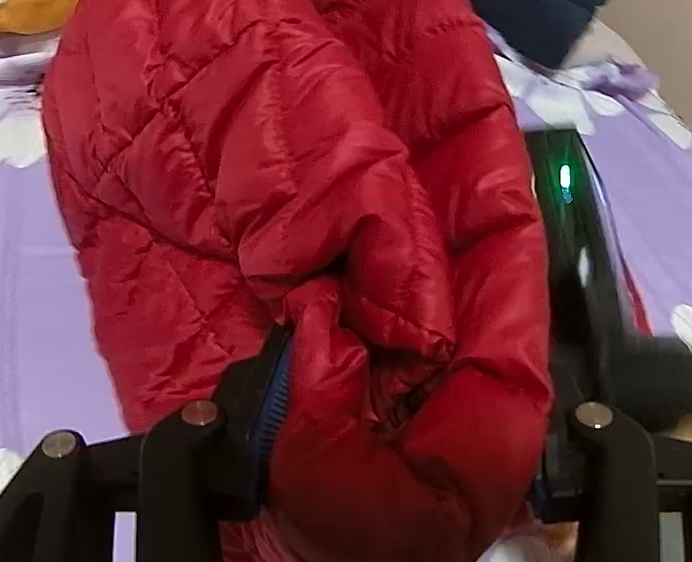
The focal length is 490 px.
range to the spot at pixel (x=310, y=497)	0.086 m
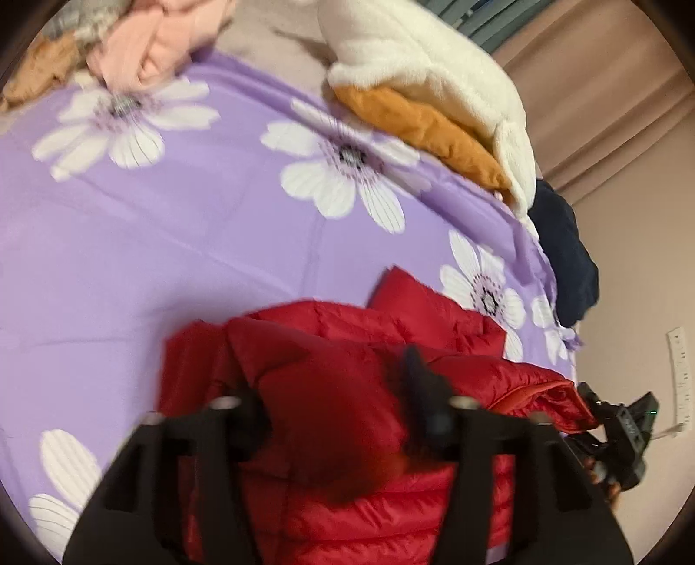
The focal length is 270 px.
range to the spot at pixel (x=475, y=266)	0.386 m
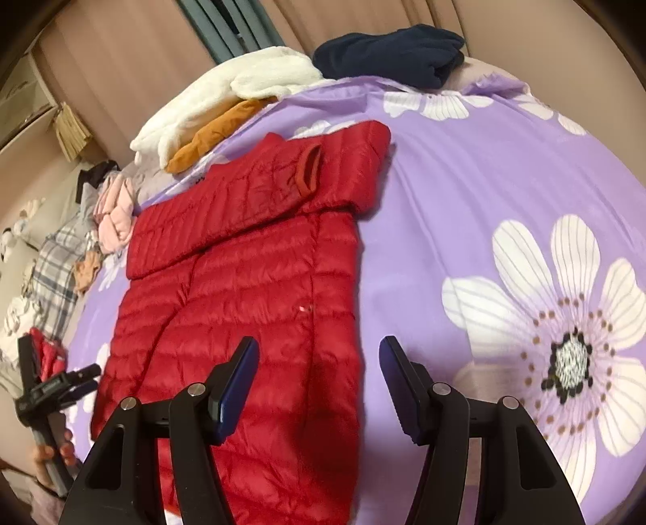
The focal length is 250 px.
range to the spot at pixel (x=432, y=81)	0.301 m
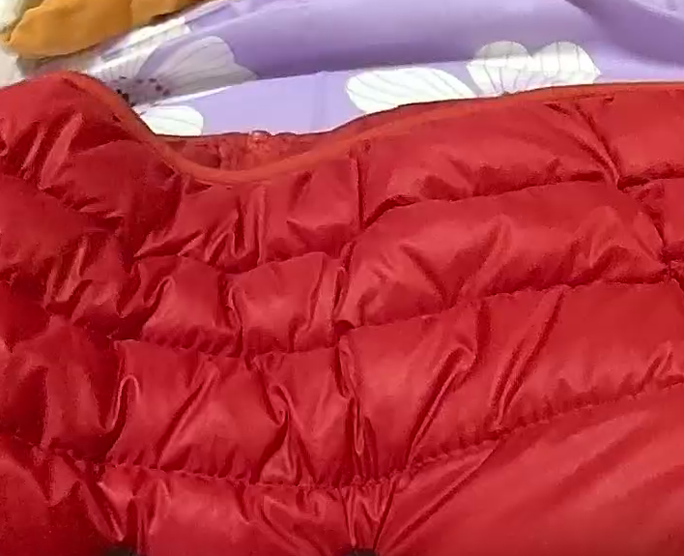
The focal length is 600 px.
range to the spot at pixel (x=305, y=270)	0.139 m
